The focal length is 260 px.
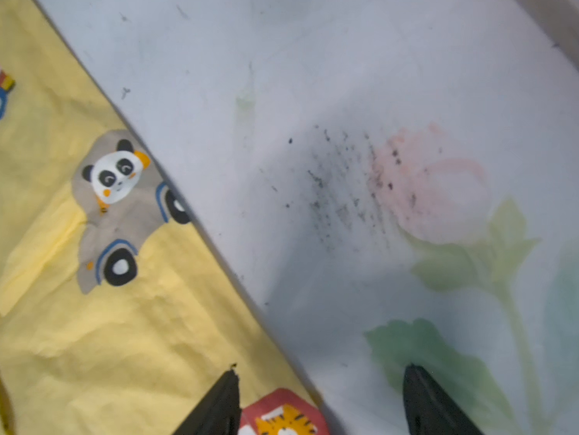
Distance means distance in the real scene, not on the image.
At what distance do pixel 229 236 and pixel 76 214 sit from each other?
8.7cm

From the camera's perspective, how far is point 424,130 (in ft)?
0.298

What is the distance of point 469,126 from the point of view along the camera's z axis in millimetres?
86

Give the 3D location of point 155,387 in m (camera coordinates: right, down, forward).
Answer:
(-0.062, 0.075, 0.126)

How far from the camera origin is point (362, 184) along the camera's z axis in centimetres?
9.8

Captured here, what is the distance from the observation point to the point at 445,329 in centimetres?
8.7

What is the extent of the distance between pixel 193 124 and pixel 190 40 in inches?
1.34

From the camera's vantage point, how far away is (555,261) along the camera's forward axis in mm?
77

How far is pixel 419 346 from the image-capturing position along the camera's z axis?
0.090 meters

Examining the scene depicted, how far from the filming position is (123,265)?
0.439 feet

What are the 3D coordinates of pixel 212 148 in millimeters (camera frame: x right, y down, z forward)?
(-33, -28, 119)

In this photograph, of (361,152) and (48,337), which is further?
(48,337)

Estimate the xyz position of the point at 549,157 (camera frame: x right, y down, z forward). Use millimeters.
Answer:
(85, -18, 78)

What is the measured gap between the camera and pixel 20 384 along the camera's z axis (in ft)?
0.515

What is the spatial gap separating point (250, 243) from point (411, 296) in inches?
2.63

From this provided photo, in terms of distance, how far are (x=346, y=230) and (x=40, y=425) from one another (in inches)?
7.64

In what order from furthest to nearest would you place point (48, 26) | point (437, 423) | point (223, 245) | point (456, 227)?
point (48, 26), point (223, 245), point (456, 227), point (437, 423)

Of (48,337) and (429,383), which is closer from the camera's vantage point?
(429,383)

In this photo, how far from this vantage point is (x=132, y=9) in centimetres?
13.3

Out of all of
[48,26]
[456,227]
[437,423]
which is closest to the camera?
[437,423]

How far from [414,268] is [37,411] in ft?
0.687

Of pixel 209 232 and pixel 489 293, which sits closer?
pixel 489 293

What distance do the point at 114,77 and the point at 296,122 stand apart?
3.77 inches
